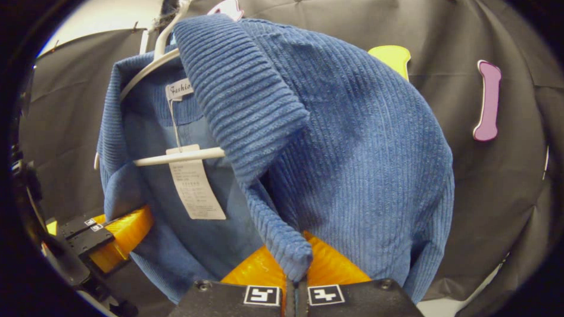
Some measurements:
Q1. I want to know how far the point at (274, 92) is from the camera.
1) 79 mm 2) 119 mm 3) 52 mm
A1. 1) 79 mm

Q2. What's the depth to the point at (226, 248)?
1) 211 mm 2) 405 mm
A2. 1) 211 mm

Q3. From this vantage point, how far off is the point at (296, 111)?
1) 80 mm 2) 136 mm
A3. 1) 80 mm

